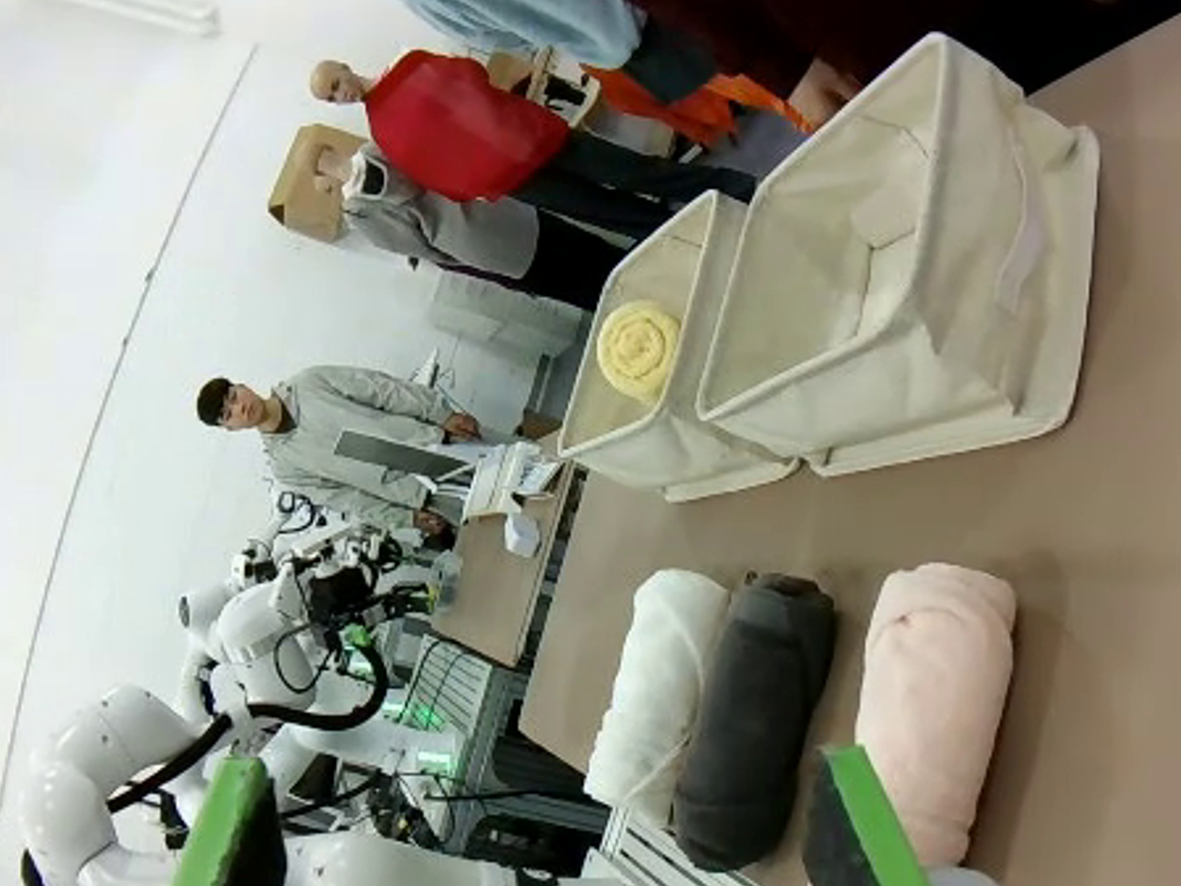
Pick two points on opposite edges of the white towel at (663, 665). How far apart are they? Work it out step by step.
Real size ≈ 20.8 cm
Edges: (623, 810), (690, 572)
Apparent size = sqrt((690 - 623)^2 + (810 - 572)^2) = 247 px
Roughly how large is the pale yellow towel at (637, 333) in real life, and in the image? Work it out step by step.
Real size ≈ 8.0 cm
Edges: (623, 393), (646, 301)
Apparent size = sqrt((646 - 623)^2 + (393 - 301)^2) = 95 px
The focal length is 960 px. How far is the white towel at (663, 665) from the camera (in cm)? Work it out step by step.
Depth = focal length * real size / apparent size = 960 * 20.8 / 247 = 80.8 cm
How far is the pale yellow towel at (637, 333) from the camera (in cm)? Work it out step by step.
Depth = focal length * real size / apparent size = 960 * 8.0 / 95 = 80.8 cm
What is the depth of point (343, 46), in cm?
429.5
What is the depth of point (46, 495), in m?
4.15
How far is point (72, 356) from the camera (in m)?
4.19
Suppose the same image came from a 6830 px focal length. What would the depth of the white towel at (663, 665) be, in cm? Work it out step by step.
Depth = focal length * real size / apparent size = 6830 * 20.8 / 247 = 575.2 cm
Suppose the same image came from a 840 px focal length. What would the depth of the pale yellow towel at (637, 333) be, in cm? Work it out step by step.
Depth = focal length * real size / apparent size = 840 * 8.0 / 95 = 70.7 cm
